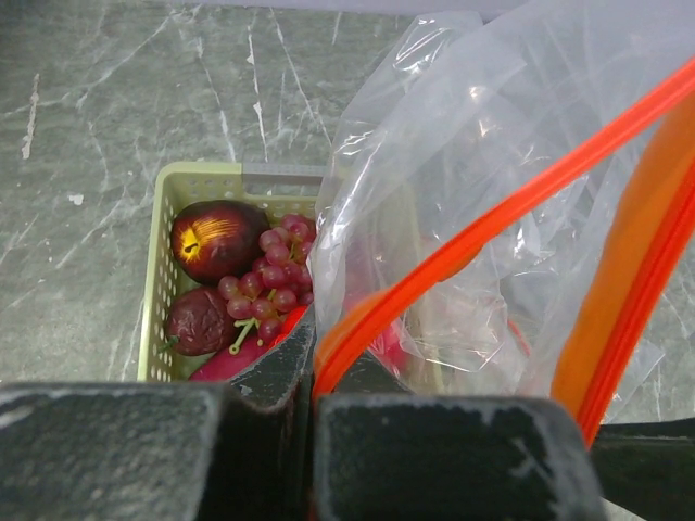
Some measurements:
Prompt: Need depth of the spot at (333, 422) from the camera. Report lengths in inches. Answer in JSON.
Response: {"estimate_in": 1.4}

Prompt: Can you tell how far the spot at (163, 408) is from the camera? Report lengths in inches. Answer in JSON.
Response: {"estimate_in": 1.3}

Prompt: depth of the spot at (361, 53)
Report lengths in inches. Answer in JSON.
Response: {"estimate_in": 21.3}

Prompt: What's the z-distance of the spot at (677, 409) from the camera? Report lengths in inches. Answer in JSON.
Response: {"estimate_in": 17.3}

